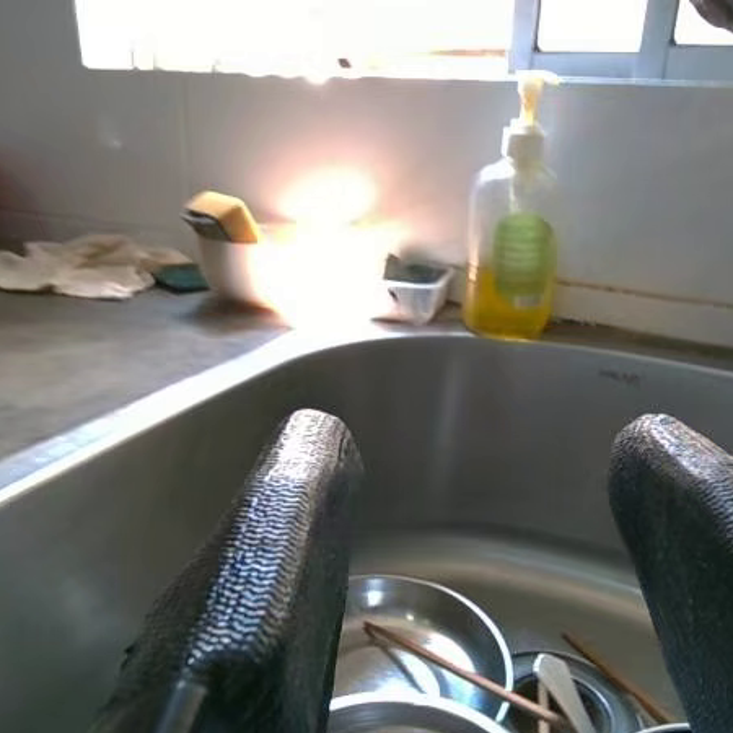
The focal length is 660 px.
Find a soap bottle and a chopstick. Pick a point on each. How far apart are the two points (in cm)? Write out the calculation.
Soap bottle: pixel (512, 269), depth ≈ 49.8 cm
Chopstick: pixel (373, 631), depth ≈ 47.0 cm
Gap across the image ≈ 28.1 cm
Depth gap = 49.8 - 47.0 = 2.8 cm
Straight-line distance = √(gap across the image² + depth gap²) = √(28.1² + 2.8²) = 28.2 cm
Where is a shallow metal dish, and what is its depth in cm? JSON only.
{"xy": [432, 614], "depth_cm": 48.0}
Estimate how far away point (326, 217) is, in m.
0.627
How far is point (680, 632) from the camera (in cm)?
7.9
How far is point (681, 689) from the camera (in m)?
0.080
